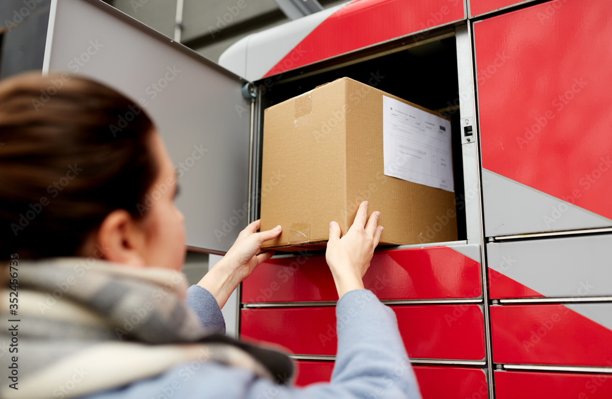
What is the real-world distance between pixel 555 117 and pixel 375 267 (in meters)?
0.62

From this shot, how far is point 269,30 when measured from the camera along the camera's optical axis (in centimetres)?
186

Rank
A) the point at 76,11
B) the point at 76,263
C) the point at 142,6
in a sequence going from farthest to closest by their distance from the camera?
the point at 142,6 → the point at 76,11 → the point at 76,263

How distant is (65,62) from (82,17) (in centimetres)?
13

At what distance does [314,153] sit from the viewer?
1.43 m

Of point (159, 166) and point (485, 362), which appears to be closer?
point (159, 166)

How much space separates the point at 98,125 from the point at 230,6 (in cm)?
316

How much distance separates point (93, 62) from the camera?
124 cm

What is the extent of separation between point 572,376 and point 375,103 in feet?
2.78

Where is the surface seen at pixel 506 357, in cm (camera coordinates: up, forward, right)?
(-39, 124, 50)

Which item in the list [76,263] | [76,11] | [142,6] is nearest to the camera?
[76,263]

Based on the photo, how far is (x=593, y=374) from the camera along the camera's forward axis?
1137mm

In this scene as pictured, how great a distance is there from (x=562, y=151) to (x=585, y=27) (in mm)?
321

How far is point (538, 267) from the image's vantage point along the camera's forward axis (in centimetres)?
123

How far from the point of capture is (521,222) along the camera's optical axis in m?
1.27

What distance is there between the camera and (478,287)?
1.30 meters

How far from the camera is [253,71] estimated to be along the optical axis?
184 centimetres

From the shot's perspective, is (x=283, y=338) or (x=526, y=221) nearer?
(x=526, y=221)

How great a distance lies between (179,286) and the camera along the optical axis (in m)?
0.69

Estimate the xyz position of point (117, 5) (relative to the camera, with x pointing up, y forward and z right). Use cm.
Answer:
(173, 445, -167)

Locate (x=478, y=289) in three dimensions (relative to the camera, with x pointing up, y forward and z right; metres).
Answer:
(-0.23, 1.29, 0.45)

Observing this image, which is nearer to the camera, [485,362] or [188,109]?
[485,362]

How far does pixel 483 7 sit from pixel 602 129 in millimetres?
470
